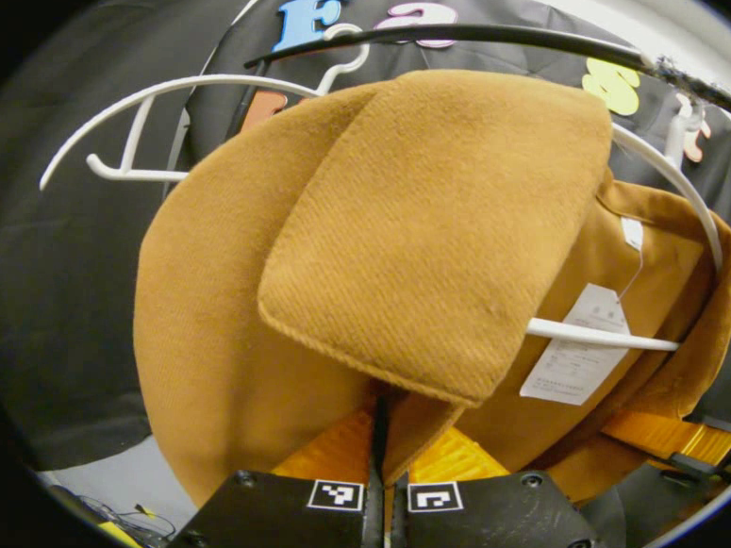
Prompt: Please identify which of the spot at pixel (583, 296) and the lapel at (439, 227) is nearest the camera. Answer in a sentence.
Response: The lapel at (439, 227) is closest.

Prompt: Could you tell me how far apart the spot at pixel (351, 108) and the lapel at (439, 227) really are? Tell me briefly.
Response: Straight line: 4.1 cm.

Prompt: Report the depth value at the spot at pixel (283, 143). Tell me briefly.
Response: Somewhere near 6.5 cm.

